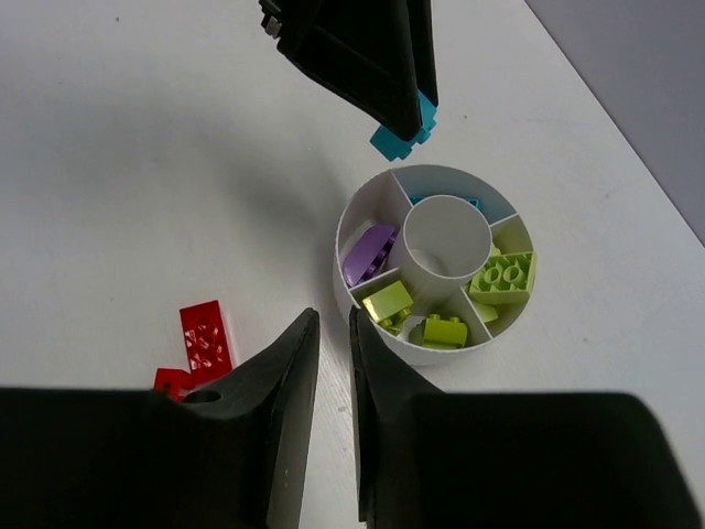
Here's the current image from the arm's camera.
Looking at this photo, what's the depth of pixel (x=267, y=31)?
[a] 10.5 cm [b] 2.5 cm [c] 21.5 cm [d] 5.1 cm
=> c
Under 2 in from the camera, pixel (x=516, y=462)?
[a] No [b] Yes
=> b
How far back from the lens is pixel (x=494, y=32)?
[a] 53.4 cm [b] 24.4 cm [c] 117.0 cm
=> a
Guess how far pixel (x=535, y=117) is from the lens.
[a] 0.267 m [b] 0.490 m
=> b
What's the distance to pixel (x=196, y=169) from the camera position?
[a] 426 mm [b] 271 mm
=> a
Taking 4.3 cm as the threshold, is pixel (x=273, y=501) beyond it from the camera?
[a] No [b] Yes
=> b
